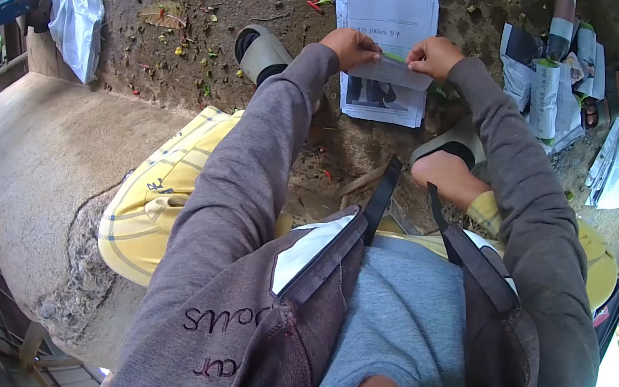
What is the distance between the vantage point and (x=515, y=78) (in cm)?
32.5

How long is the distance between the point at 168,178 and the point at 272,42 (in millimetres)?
339

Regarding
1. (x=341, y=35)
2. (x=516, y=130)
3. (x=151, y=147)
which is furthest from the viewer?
(x=151, y=147)

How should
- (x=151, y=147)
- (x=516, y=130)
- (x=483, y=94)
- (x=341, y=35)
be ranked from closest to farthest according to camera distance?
(x=516, y=130)
(x=483, y=94)
(x=341, y=35)
(x=151, y=147)

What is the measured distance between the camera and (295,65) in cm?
31.7

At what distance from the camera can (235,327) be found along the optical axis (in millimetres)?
149

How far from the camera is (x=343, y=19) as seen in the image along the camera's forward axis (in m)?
0.40

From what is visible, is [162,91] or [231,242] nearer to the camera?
[231,242]

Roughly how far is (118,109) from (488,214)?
3.291 feet

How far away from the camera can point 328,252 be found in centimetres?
18.2

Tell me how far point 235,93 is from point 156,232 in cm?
43.0

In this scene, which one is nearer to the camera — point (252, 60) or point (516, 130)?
point (516, 130)

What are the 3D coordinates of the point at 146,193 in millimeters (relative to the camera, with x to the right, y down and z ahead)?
(-198, 1, 264)

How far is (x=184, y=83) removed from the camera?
59.9 centimetres

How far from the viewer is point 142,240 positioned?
0.26m

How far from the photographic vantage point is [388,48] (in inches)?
16.32

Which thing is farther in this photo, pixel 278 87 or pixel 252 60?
pixel 252 60

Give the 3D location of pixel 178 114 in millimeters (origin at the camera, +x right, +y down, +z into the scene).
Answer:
(-387, -227, 650)

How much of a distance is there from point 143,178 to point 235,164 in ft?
0.46

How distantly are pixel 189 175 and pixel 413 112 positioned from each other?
0.43 metres

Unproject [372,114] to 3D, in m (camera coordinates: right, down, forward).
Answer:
(0.130, -0.164, 0.500)

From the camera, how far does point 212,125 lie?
1.293ft

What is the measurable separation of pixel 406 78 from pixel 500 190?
0.26 m
